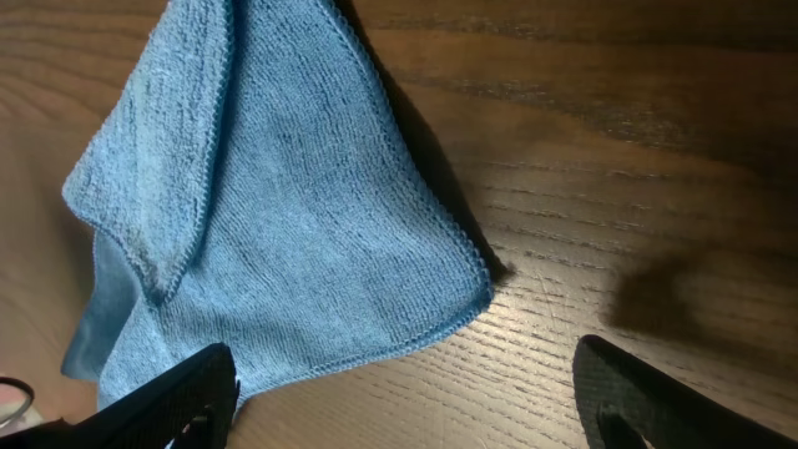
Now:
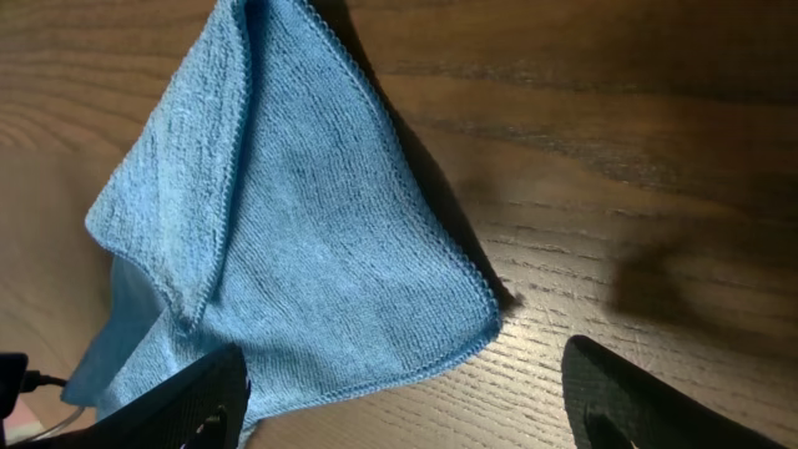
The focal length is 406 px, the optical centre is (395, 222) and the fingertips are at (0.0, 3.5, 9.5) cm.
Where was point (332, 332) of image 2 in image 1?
[318, 305]
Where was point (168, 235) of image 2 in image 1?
[146, 205]
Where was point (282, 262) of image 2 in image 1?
[267, 233]
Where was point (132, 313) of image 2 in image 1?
[115, 288]
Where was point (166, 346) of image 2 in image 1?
[151, 328]
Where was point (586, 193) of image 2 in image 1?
[587, 154]
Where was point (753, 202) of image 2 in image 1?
[763, 160]
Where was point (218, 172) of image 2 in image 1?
[200, 137]
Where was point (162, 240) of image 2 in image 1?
[139, 211]
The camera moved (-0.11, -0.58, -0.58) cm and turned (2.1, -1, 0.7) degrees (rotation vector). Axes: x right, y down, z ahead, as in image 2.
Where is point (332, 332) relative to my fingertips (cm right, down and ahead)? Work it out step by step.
In image 1: (318, 305)
Lens distortion: small
With the camera's turn undone = (318, 305) rotated by (-2.1, 1, -0.7) degrees = (326, 321)
Parallax in y = 321 - 332 = -11 px
Pixels from centre = 321 - 222 = 99 px
Depth = (focal length * move down - pixels from centre * move ahead) / parallax = (406 * (-0.58) - 99 * (-0.58)) / (-11) = (-235.48 - (-57.42)) / (-11) = -178.06 / (-11) = 16.2 cm
Right of the camera = (x - centre x) * depth / focal length = (332 - 395) * 16.2 / 406 = -2.5 cm
Down from the camera = (y - centre y) * depth / focal length = (332 - 222) * 16.2 / 406 = 4.4 cm
Offset = (right, down, depth) - fingertips = (-2.5, 4.4, 16.2) - (0.0, 3.5, 9.5) = (-2.5, 0.9, 6.7) cm
Between the fingers? no
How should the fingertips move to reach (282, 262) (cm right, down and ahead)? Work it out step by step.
In image 1: (267, 233)
Lens distortion: small
With the camera's turn undone = (267, 233) rotated by (-2.1, 1, -0.7) degrees = (275, 249)
Parallax in y = 249 - 262 = -13 px
Pixels from centre = 249 - 222 = 27 px
Depth = (focal length * move down - pixels from centre * move ahead) / parallax = (406 * (-0.58) - 27 * (-0.58)) / (-13) = (-235.48 - (-15.66)) / (-13) = -219.82 / (-13) = 16.9 cm
Right of the camera = (x - centre x) * depth / focal length = (282 - 395) * 16.9 / 406 = -4.7 cm
Down from the camera = (y - centre y) * depth / focal length = (262 - 222) * 16.9 / 406 = 1.7 cm
Offset = (right, down, depth) - fingertips = (-4.7, 1.7, 16.9) - (0.0, 3.5, 9.5) = (-4.7, -1.8, 7.4) cm
Between the fingers? no
